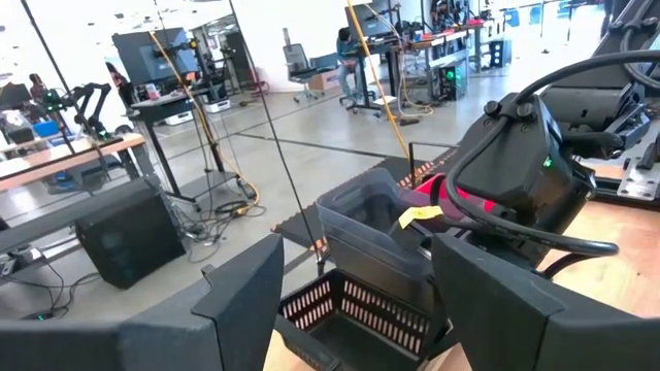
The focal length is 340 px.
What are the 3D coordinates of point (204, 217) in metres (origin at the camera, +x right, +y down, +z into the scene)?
(-1.179, 0.269, 3.062)

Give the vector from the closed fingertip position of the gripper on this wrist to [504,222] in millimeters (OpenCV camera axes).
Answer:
(106, 3, 114)

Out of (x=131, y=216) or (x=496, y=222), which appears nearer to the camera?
(x=496, y=222)

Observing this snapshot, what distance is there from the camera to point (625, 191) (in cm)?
62.9

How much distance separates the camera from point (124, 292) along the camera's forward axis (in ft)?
7.411

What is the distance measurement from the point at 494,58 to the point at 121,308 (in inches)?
235.68

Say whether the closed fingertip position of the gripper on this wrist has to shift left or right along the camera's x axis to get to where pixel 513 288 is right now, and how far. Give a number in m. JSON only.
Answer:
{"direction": "right", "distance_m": 0.027}

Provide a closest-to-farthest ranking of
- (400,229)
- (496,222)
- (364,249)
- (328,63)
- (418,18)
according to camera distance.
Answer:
(496,222) < (400,229) < (364,249) < (418,18) < (328,63)

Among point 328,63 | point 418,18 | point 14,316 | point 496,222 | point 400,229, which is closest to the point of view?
point 496,222

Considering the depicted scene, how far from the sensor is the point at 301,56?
6.156 metres

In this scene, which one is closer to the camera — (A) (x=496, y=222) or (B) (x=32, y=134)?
(A) (x=496, y=222)

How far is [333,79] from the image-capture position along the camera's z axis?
6.324 m

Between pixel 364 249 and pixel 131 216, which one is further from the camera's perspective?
pixel 131 216

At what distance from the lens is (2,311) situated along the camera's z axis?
2.289 metres

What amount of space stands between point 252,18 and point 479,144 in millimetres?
6813

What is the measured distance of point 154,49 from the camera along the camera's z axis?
274.6 cm

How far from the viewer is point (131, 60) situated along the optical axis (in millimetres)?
2644

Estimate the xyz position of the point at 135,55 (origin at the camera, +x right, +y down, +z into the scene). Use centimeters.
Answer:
(-158.8, -107.7, 265.6)

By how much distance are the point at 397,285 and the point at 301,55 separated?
6.327 metres

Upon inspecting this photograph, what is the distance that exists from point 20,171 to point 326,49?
508.6 cm

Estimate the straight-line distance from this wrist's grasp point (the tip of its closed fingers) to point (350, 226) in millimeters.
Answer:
311

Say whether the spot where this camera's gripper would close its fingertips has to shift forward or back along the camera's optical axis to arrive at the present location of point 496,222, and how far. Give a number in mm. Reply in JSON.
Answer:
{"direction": "forward", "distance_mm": 117}

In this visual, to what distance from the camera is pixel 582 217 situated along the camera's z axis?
61.6 cm

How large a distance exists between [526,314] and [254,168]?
409.9 centimetres

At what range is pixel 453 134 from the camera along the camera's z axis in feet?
12.478

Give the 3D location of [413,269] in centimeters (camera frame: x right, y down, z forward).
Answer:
(9.0, 9.0, 37.1)

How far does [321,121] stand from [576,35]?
4.100 metres
